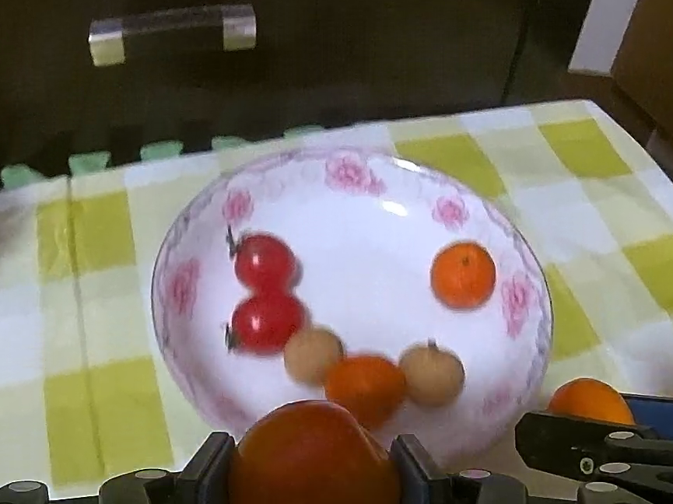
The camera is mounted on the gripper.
Operator: Estimate, in the real 3D scene, the distance from the red tomato seen at (x=266, y=320) to the yellow-green checked cloth seen at (x=33, y=372).
Robot: Approximately 11.6 cm.
Operator: Is the width of the red tomato seen at (x=266, y=320) above 2 cm?
Robot: Yes.
Operator: Now determine: the yellow-green checked cloth or the round floral-rimmed porcelain plate, which is farther from the camera?
Robot: I'd go with the round floral-rimmed porcelain plate.
Operator: So how far away from us is the larger orange-red tomato seen at (x=313, y=488) in this picture?
Robot: The depth is 12.4 cm.
Operator: please estimate depth for the red tomato seen at (x=266, y=320)
Robot: It's roughly 24.9 cm from the lens.
Operator: Estimate, in the real 3D scene, the distance from the larger orange-red tomato seen at (x=313, y=488) to the round floral-rimmed porcelain plate seen at (x=366, y=222).
Robot: Around 20.7 cm, point to point.
